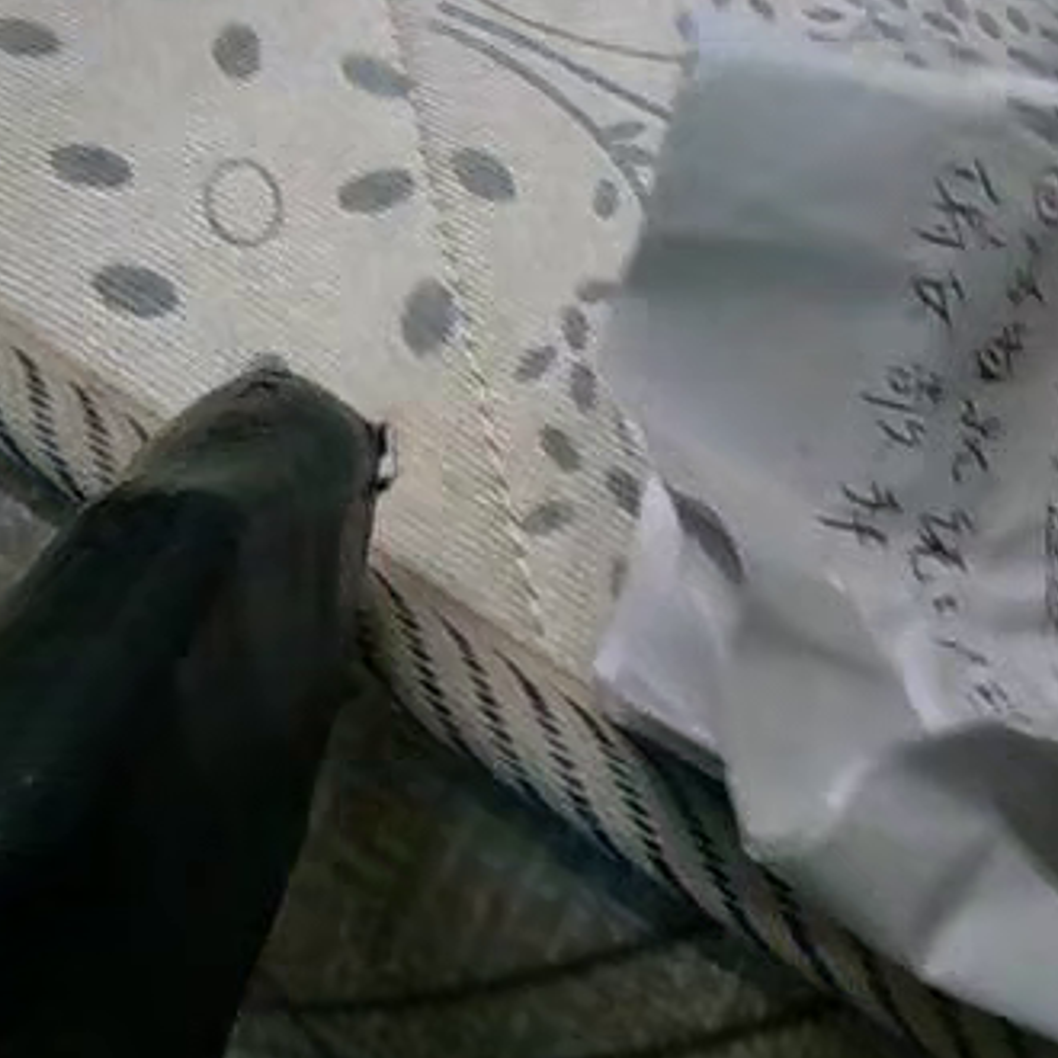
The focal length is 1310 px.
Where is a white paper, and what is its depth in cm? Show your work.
Position in the image: (950, 335)
Edge pixels: (960, 77), (1038, 1026)
Size in the image = sqrt((1038 - 960)^2 + (1026 - 77)^2) = 952 px
True size ≈ 6.5 cm
Distance = focal length * true size / size in the image = 1310 * 6.5 / 952 = 8.9 cm
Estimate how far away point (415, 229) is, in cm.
13.3
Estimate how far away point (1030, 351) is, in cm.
10.3
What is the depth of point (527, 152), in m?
0.142
